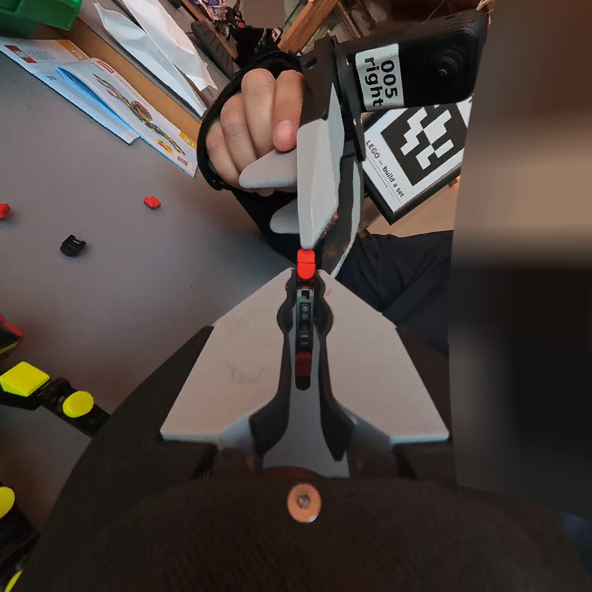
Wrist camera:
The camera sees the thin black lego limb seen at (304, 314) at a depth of 5.2 inches.
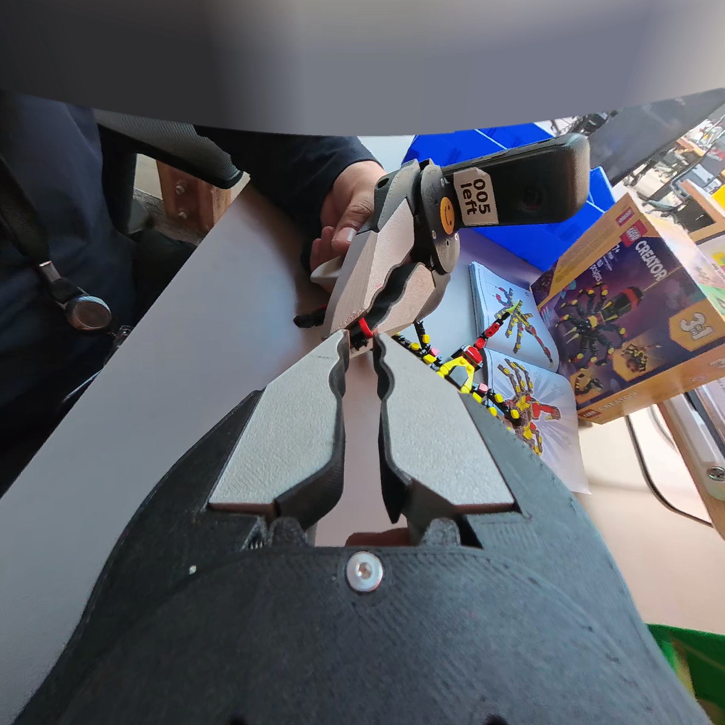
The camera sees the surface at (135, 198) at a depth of 45.7 inches.
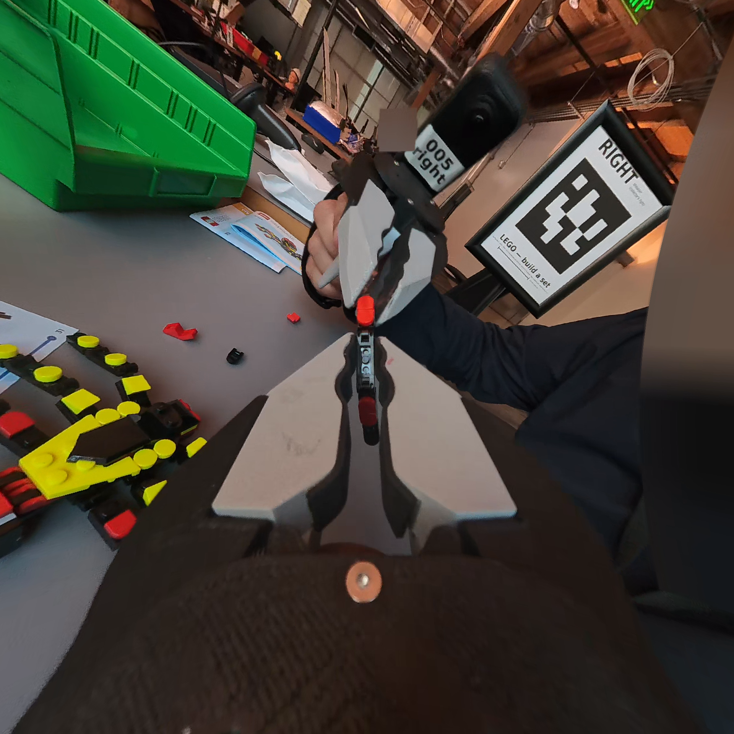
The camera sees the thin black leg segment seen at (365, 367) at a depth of 5.4 inches.
